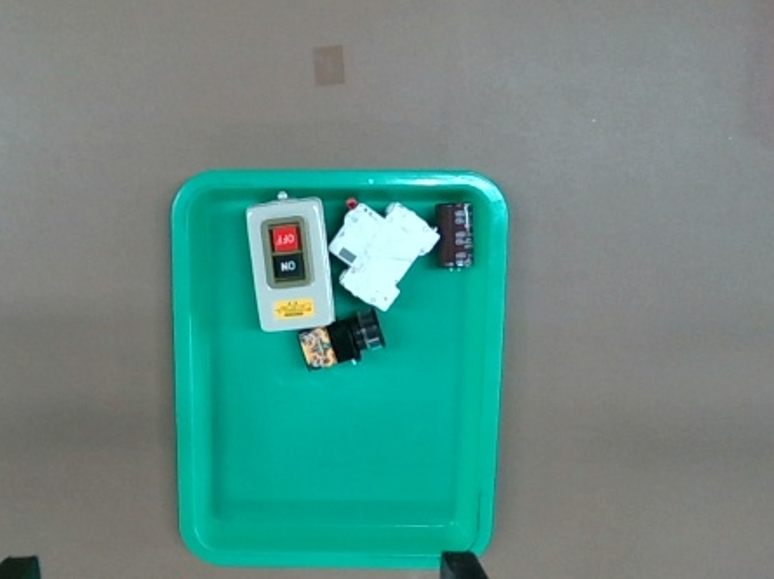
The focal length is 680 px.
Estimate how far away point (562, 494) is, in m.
0.586
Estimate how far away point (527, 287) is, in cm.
55.8
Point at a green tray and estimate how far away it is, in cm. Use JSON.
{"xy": [360, 465], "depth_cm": 58.7}
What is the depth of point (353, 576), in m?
0.605
